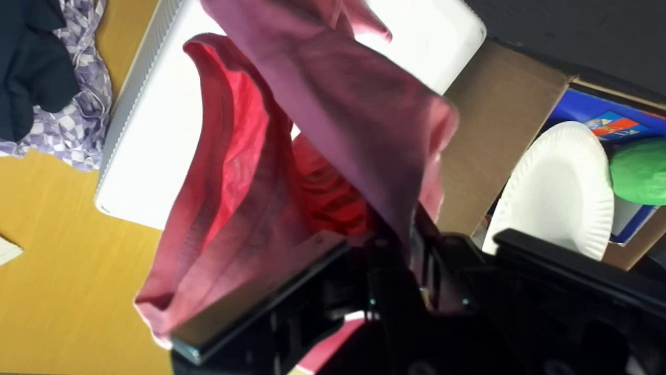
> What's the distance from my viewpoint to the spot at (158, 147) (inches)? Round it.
14 inches
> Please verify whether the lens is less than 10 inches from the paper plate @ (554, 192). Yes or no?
No
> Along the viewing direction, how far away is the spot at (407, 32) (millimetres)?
364 millimetres
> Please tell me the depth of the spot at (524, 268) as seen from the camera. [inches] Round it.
5 inches
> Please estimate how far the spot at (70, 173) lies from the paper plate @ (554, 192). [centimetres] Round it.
59 centimetres
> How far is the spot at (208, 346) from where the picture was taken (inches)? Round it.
3 inches
